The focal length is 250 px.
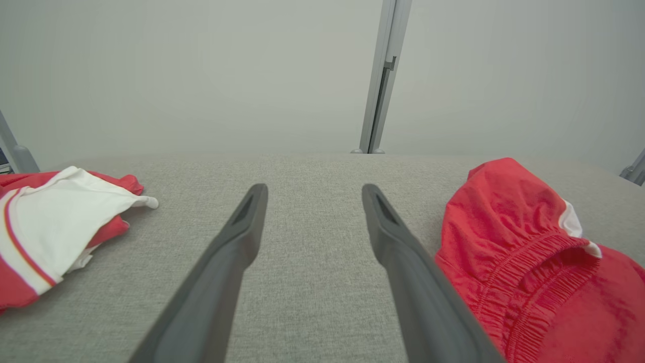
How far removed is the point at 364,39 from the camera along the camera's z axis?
59.0 cm

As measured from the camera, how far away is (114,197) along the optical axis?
0.768 ft

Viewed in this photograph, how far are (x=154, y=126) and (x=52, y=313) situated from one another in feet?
1.931

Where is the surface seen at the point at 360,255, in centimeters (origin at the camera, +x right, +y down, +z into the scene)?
(3.6, 7.2, 22.7)

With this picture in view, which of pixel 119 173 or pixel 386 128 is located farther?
pixel 386 128

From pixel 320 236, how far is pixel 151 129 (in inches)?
25.07

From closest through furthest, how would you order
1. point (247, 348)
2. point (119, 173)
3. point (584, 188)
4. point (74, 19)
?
point (247, 348) → point (119, 173) → point (584, 188) → point (74, 19)

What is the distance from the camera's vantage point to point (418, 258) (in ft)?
0.227

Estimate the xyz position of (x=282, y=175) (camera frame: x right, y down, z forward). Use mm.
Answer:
(-53, -3, 346)

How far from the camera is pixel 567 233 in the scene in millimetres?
205

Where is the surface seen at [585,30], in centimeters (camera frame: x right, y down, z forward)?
(71.4, -39.8, 61.1)

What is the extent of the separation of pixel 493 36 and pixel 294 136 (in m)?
0.579

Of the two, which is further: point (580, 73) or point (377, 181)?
point (580, 73)

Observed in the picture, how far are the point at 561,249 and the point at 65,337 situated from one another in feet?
1.207

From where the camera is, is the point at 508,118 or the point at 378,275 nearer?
the point at 378,275

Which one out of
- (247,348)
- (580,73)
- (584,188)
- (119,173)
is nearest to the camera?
(247,348)

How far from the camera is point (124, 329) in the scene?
0.163m

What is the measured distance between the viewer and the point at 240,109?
25.46 inches

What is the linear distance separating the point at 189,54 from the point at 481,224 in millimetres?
662

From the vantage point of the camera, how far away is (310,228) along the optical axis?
0.254 metres

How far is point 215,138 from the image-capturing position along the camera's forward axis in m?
0.683

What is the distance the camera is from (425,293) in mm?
60

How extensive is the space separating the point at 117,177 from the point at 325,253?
305mm
